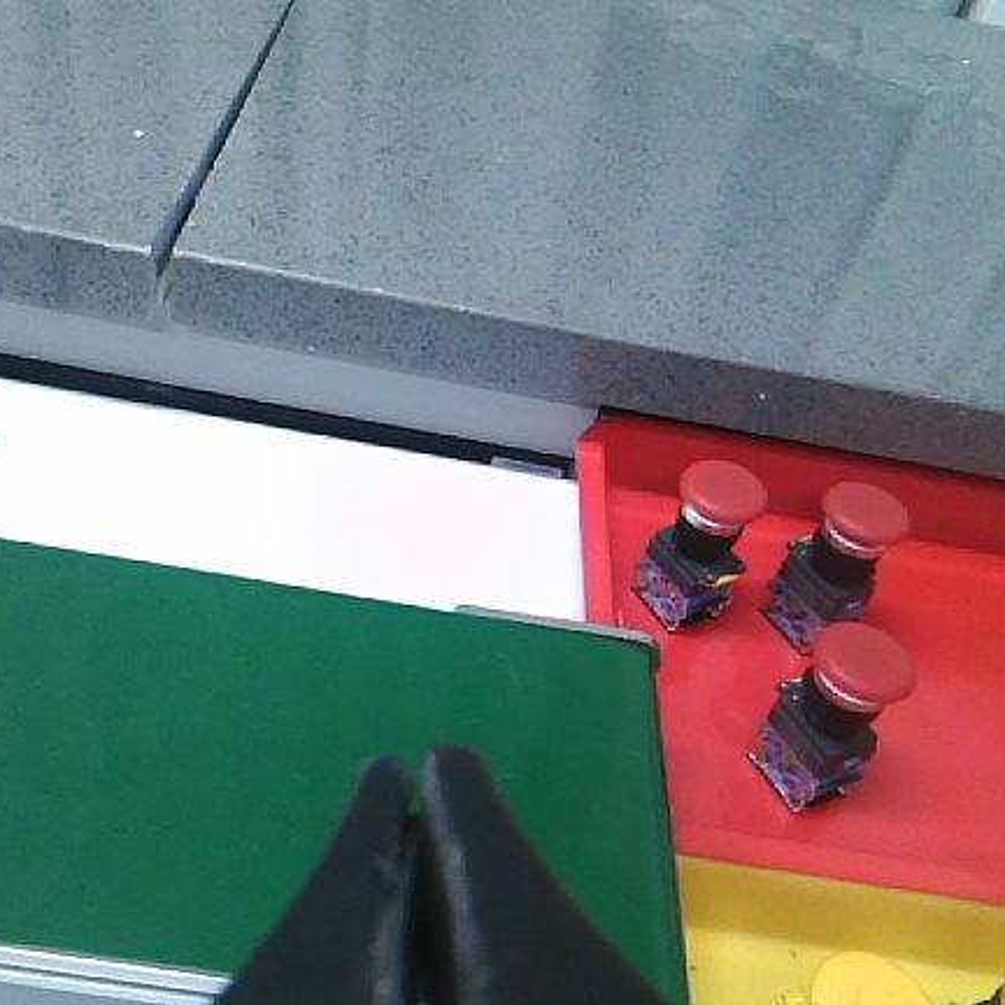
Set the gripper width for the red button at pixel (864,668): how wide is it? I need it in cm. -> around 3.6 cm
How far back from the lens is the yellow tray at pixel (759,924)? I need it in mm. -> around 423 mm
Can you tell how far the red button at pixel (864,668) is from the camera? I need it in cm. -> around 42.6 cm
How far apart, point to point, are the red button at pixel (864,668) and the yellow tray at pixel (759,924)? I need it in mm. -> around 102 mm
